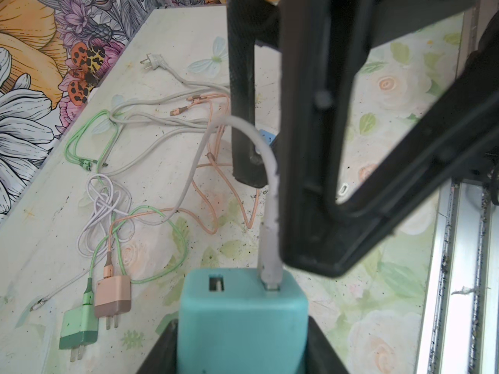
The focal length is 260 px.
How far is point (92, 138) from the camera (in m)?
0.545
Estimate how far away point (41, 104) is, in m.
0.566
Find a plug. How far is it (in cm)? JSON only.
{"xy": [270, 273], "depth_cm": 8.1}
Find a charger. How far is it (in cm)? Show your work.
Location: (241, 363)
Opposite edges: (177, 344), (304, 351)
Size in pixels = sqrt((304 - 177)^2 + (351 - 344)^2) = 127 px
Physical size ≈ 3.9 cm
Depth = focal length * physical size / size in pixels = 260 * 3.9 / 127 = 8.0 cm
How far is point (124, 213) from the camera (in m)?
0.431
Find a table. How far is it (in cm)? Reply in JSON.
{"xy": [24, 246], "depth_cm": 47.1}
